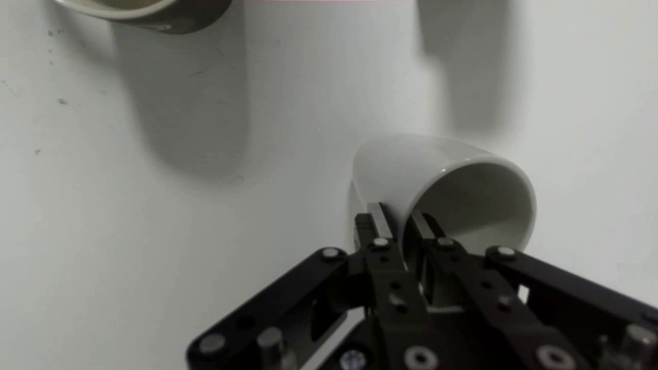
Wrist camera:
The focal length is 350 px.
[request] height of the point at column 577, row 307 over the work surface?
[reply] 7.1 inches
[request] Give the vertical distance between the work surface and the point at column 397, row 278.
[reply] 6.7 inches
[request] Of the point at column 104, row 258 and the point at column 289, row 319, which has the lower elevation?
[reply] the point at column 104, row 258
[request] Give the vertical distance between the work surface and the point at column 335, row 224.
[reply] 0.0 inches
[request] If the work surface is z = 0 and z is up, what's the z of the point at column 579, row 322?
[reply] 7.1 inches
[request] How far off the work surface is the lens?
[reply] 10.0 inches
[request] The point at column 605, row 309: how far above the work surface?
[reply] 7.3 inches
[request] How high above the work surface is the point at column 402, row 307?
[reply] 7.2 inches
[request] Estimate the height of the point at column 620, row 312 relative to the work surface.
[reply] 7.3 inches
